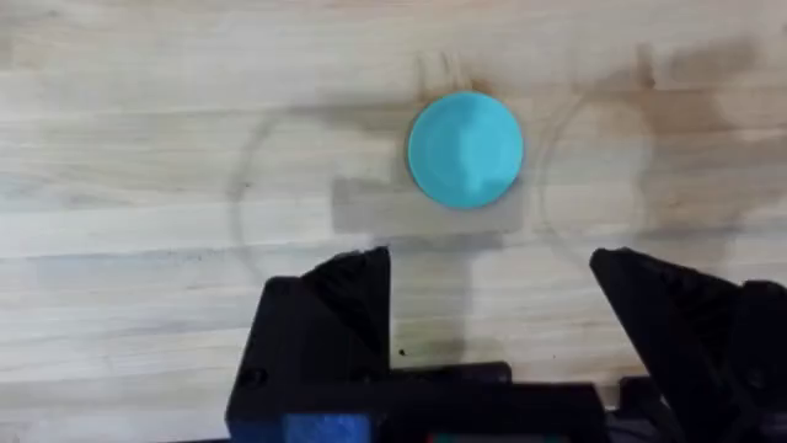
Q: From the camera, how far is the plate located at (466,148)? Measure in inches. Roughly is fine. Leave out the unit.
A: 18
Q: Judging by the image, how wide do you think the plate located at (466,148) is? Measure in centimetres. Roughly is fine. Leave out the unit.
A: 12
